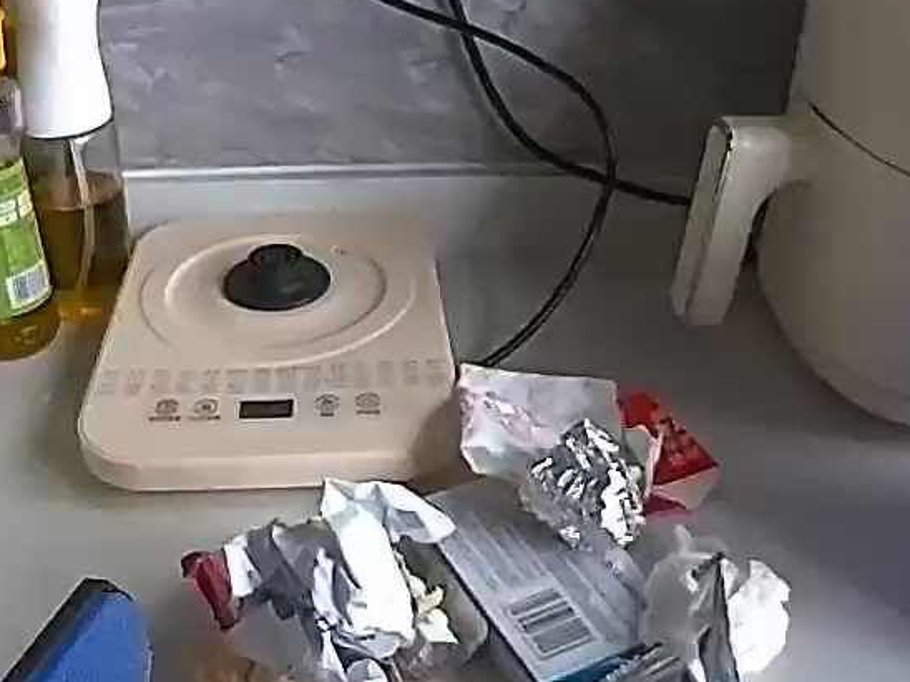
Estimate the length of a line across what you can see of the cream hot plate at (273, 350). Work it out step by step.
Actual size ≈ 16.9 cm
Edge pixels: (97, 359), (451, 345)
Apparent size = √((451 - 97)² + (359 - 345)²) = 354 px
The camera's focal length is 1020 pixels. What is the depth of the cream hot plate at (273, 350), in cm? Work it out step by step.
Depth = focal length × actual size / apparent size = 1020 × 16.9 / 354 = 48.7 cm
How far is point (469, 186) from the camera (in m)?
0.605
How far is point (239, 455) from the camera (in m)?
0.400
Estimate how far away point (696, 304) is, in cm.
52.0
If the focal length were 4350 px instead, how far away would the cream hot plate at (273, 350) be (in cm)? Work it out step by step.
Depth = focal length × actual size / apparent size = 4350 × 16.9 / 354 = 207.7 cm
